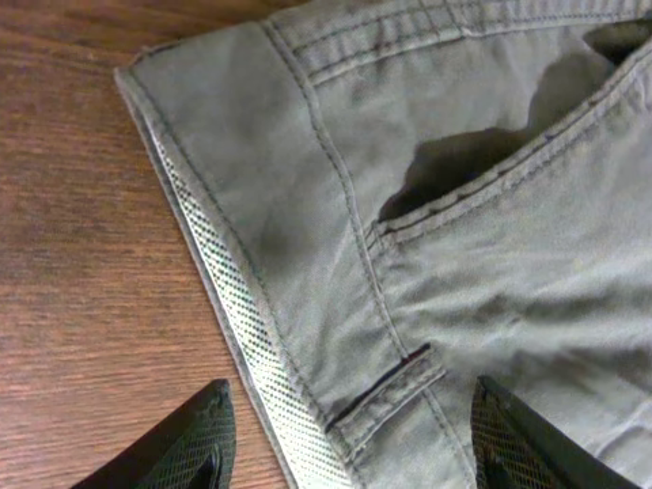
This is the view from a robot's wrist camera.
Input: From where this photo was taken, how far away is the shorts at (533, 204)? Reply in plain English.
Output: Its depth is about 145 millimetres.
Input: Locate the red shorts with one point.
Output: No red shorts in view, so I can't say.
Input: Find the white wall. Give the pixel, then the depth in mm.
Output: I can't answer that: there isn't a white wall in the photo.
